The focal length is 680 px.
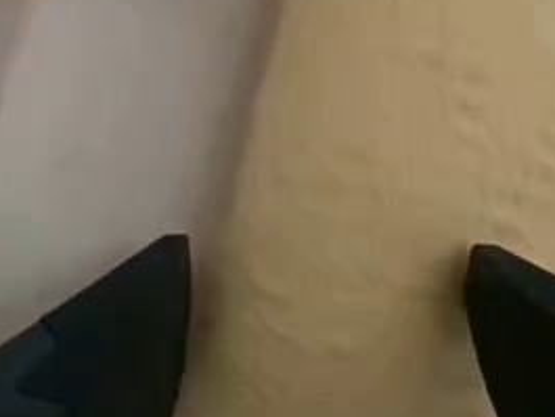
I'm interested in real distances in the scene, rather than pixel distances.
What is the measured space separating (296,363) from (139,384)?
0.036 meters

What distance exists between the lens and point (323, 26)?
118 millimetres

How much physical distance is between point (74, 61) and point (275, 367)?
0.061 metres

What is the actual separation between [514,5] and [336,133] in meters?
0.051

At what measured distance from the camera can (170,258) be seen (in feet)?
0.313

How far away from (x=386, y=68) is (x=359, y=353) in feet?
0.161

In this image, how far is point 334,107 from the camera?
0.380 feet

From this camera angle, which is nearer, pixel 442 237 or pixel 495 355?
pixel 495 355

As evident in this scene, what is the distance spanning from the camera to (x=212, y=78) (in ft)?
0.417

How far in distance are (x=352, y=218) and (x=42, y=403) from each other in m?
0.066

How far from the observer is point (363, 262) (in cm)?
11.4

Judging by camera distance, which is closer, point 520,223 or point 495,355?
point 495,355

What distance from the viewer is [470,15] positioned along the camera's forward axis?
0.421 feet

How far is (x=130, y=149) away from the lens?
117 mm

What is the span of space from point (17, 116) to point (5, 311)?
0.101 ft

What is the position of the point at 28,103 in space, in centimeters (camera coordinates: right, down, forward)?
(-4.1, -1.7, 10.9)

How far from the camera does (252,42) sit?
133 millimetres

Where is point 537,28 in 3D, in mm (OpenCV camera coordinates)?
(53, -37, 137)

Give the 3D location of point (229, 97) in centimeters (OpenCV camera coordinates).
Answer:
(-0.9, -2.1, 12.8)

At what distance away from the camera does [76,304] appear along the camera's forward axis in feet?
0.259
